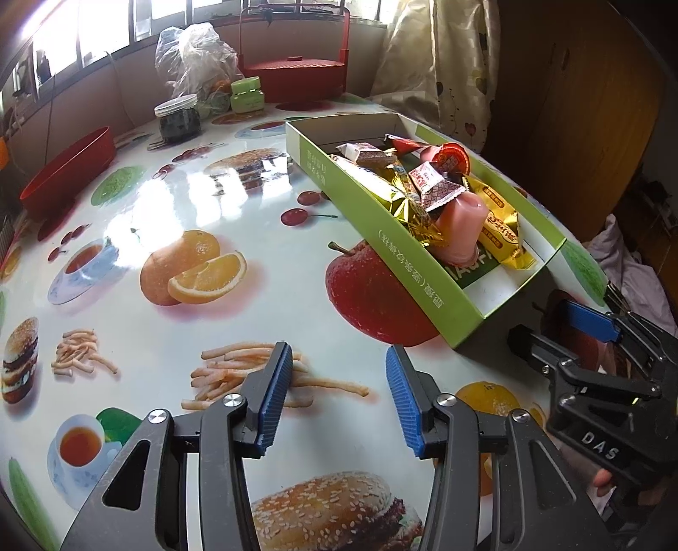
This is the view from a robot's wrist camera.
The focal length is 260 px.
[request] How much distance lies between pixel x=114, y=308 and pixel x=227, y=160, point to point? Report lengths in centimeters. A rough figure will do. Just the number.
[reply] 19
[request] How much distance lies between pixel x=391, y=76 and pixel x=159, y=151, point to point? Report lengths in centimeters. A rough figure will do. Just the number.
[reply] 69
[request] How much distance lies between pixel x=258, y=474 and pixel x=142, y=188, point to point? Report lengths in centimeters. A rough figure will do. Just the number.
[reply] 29
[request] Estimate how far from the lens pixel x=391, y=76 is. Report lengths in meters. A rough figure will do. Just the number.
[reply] 0.59
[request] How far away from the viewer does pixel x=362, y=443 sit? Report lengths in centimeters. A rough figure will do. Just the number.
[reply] 10
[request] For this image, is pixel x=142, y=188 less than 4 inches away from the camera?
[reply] No
